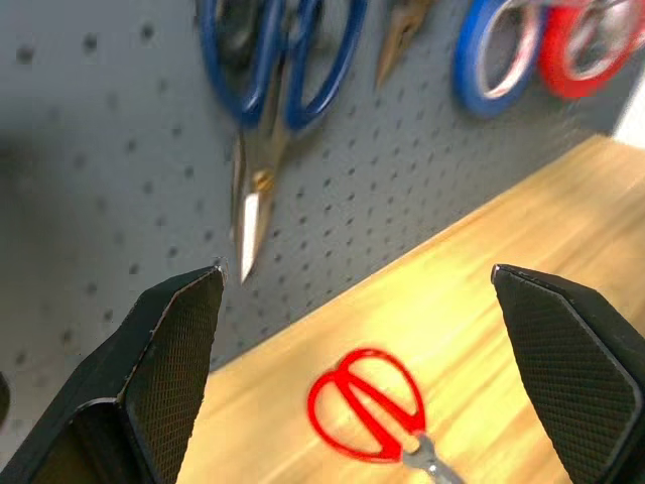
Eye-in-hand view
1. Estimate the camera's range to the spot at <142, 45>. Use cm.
Maybe 17.5 centimeters.
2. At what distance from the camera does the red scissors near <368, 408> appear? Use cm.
Maybe 30.3 centimeters.
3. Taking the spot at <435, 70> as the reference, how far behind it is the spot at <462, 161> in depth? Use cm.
About 9.4 centimeters.
